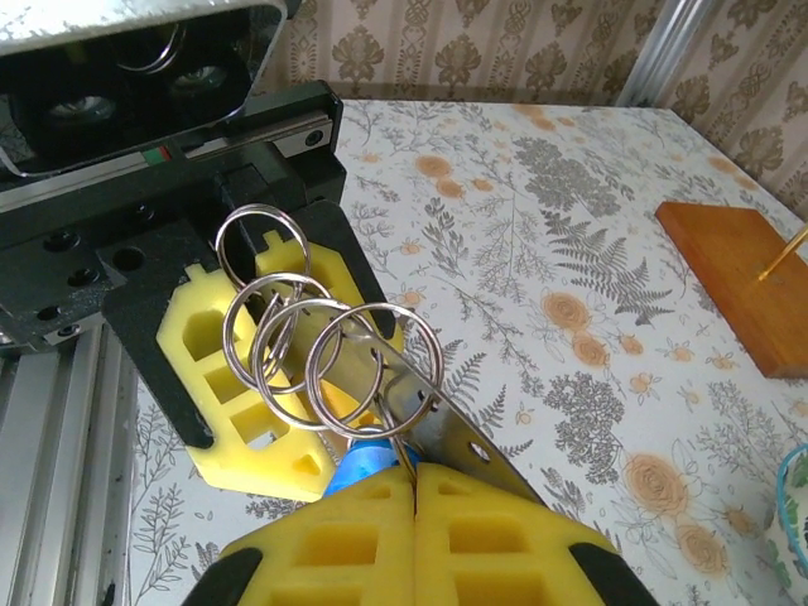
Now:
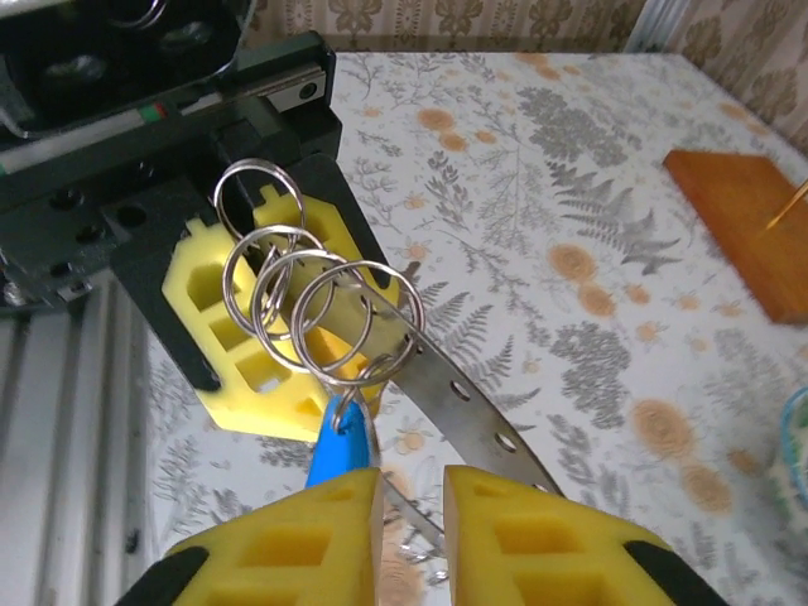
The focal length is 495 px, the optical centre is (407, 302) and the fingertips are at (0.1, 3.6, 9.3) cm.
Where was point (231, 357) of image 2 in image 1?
[226, 411]
